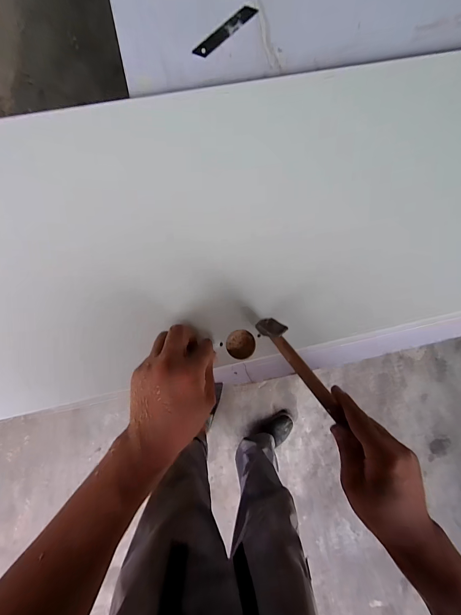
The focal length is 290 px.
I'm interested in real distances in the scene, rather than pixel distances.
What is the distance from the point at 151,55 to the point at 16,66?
1.153m

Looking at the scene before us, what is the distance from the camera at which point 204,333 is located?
1.161 feet

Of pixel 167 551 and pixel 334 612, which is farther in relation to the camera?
pixel 334 612

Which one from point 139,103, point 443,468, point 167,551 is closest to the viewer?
point 139,103

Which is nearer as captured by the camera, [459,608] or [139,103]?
[459,608]

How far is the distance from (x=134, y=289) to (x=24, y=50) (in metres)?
1.129

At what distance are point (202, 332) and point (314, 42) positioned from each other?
41.3 cm

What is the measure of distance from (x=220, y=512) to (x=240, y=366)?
40.97 inches

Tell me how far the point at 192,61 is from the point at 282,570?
858mm

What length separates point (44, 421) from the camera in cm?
110.5

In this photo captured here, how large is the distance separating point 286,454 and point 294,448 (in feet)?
0.133

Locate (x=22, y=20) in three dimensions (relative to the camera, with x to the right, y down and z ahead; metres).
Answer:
(-0.793, -1.091, 1.098)

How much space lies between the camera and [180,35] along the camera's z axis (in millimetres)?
369

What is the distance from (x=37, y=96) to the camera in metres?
1.088

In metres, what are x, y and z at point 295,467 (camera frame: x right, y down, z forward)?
(0.271, 0.674, 1.228)

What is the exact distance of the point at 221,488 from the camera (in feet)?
3.782

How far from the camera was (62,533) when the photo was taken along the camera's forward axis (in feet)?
0.791

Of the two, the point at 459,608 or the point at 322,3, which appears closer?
the point at 459,608

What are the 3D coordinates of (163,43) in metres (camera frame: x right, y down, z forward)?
(-0.085, -0.336, 0.368)

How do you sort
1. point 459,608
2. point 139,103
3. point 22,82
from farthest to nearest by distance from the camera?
point 22,82
point 139,103
point 459,608

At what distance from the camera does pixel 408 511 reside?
26.6 centimetres

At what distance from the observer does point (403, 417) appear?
1.215 meters

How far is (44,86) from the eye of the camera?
1110mm
